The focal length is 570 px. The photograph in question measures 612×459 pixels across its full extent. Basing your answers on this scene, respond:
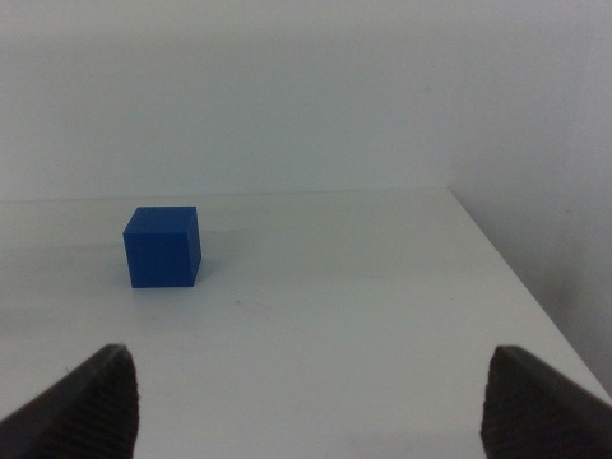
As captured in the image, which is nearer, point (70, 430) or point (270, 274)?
point (70, 430)

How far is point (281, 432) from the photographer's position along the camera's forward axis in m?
0.323

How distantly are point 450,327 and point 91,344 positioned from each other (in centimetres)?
25.5

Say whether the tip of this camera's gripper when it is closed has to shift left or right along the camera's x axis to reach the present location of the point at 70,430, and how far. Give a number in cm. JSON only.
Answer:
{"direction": "left", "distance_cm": 3.5}

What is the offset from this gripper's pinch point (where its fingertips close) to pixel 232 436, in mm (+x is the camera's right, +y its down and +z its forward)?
(-42, 83, 201)

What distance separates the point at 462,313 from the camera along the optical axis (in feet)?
1.417

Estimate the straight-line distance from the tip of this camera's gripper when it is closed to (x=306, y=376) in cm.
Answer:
25.5

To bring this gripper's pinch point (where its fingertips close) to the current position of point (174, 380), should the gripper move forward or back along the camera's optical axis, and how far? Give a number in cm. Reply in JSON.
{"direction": "forward", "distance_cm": 24.6}

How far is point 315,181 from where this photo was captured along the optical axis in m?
0.655

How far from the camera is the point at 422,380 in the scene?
0.364 m

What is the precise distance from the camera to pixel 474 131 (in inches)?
25.23

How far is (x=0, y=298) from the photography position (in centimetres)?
45.9

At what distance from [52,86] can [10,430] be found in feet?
1.919

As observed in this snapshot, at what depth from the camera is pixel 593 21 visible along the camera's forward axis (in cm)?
59.7

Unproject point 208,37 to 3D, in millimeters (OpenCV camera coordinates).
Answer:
(-98, -193, 577)

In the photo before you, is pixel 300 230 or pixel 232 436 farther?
pixel 300 230

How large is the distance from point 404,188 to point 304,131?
134 mm

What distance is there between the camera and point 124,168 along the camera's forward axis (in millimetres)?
636

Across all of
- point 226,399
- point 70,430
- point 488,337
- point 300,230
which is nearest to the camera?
point 70,430

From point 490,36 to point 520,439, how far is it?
56.4cm

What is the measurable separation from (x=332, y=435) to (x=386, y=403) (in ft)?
0.138

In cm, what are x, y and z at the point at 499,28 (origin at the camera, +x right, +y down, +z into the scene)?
(19.3, -20.2, 59.4)

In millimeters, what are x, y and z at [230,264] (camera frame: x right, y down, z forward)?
(-67, 31, 507)

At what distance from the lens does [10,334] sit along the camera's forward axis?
41.3cm

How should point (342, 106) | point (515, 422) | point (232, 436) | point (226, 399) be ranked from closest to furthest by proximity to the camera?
point (515, 422), point (232, 436), point (226, 399), point (342, 106)

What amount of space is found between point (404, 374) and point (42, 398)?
30.6cm
